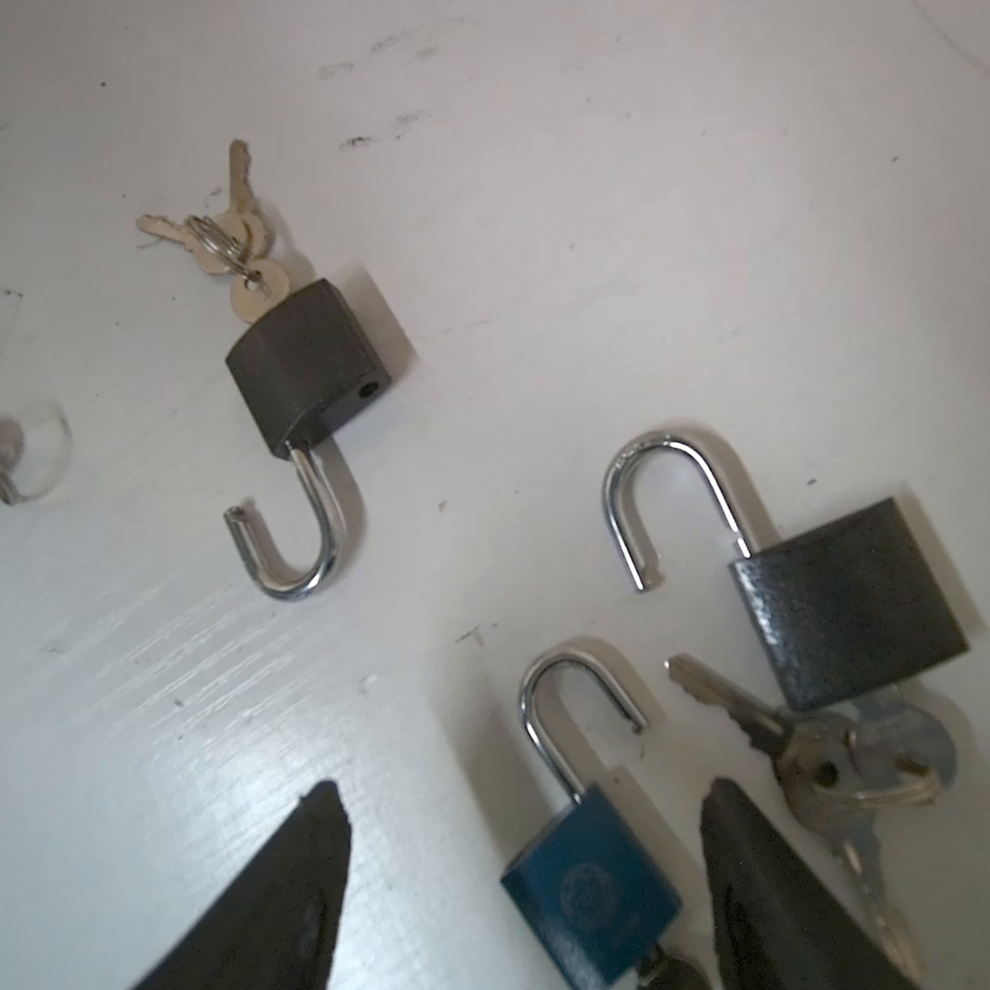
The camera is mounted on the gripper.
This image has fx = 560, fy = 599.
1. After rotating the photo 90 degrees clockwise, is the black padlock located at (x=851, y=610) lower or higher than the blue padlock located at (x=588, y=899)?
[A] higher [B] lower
[B] lower
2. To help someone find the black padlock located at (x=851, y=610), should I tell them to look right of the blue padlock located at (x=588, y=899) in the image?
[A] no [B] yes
[B] yes
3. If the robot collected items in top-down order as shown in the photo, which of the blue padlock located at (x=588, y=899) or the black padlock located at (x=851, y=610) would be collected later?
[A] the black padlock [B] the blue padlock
[B] the blue padlock
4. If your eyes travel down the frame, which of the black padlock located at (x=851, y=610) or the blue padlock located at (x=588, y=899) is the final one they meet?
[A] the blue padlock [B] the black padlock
[A] the blue padlock
